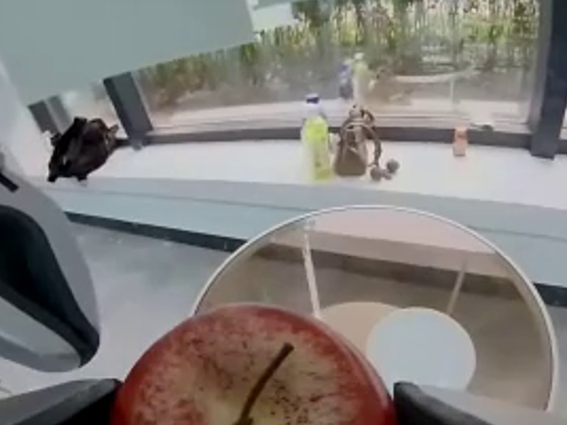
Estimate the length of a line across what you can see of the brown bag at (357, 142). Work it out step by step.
Actual span ≈ 21.2 cm
Opposite edges: (357, 106), (357, 176)
Apparent span = 176 - 106 = 70 px
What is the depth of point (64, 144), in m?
1.563
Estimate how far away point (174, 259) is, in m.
1.538
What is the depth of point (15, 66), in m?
1.637
